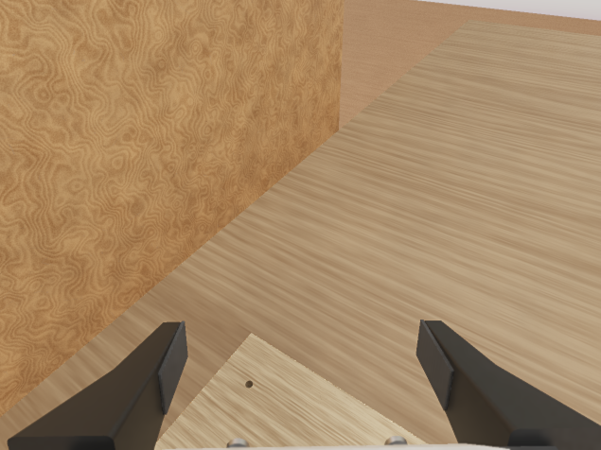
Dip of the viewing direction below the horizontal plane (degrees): 42
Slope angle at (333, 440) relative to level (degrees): 0
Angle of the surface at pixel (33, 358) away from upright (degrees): 0
